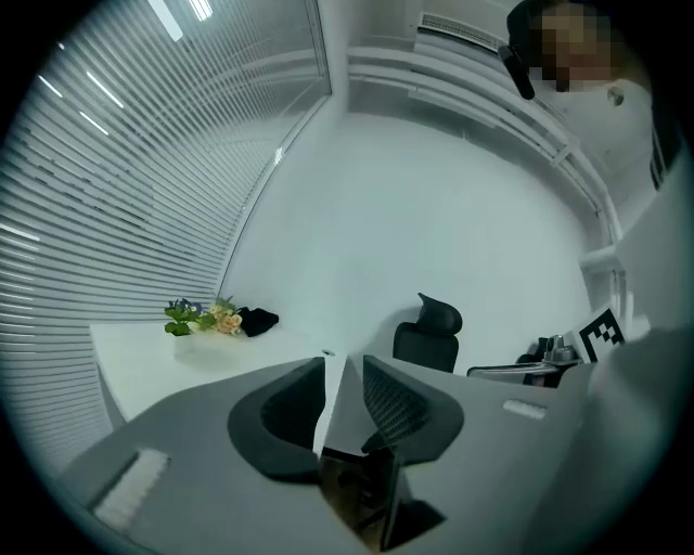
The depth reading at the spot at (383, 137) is 1.04 m.
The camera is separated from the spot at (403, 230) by 0.90 m.
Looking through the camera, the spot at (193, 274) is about 0.50 m away.
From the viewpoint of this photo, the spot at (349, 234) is 0.92 m away.
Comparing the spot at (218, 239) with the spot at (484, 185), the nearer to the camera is the spot at (218, 239).
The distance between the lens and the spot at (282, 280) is 0.91 m.
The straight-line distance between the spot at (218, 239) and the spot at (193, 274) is 0.18 m.
